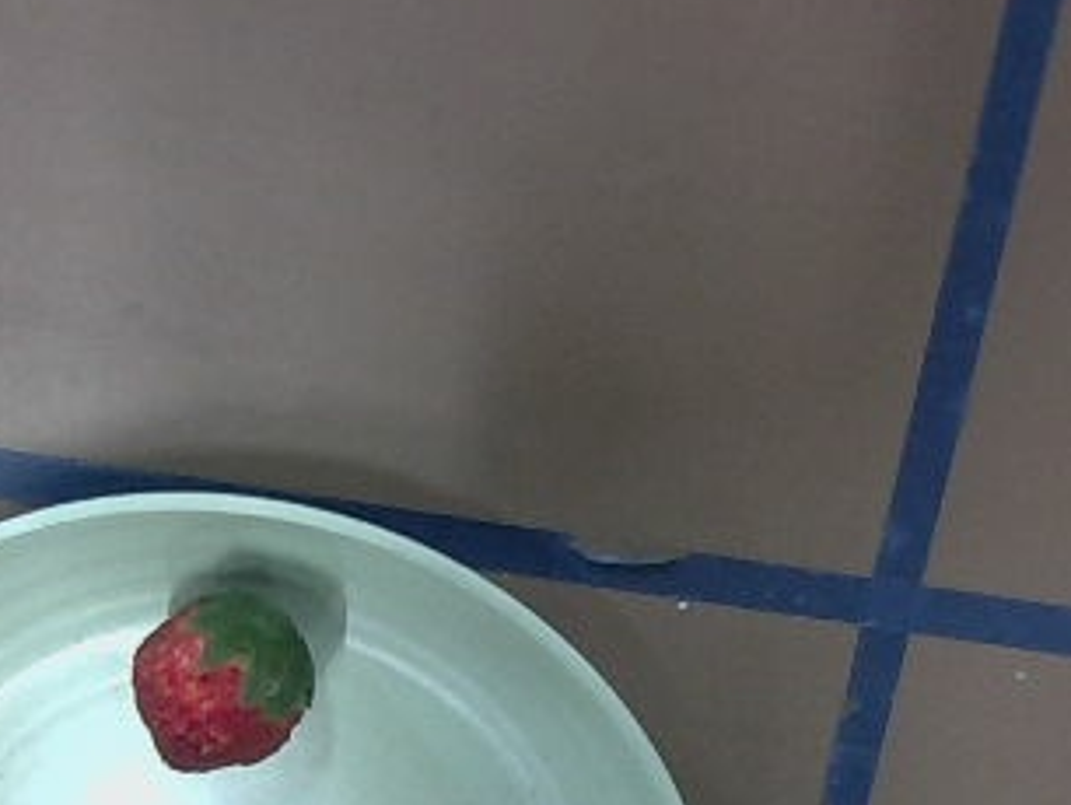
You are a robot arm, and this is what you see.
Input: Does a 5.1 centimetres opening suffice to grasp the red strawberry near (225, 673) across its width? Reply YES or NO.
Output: YES
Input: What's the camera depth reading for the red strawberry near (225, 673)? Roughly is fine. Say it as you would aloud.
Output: twenty-nine centimetres
